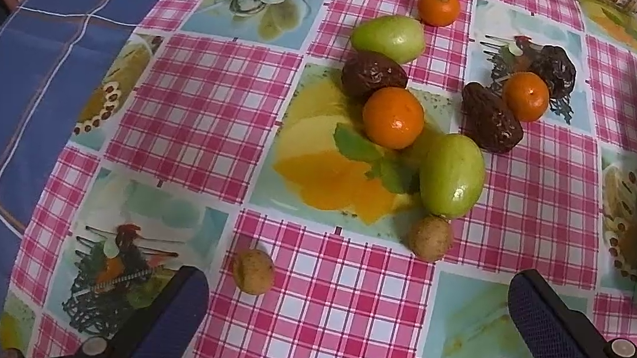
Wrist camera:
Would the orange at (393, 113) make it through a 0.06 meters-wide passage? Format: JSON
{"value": true}

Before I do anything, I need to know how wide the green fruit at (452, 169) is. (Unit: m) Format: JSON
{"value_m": 0.037}

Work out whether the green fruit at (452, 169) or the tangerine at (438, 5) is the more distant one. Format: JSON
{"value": "tangerine"}

